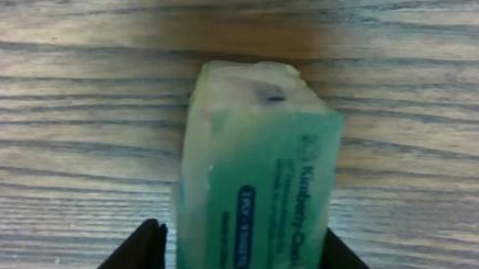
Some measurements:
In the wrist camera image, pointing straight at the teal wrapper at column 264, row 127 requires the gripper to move up.
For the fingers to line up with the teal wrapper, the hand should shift 0.004 metres to the right.
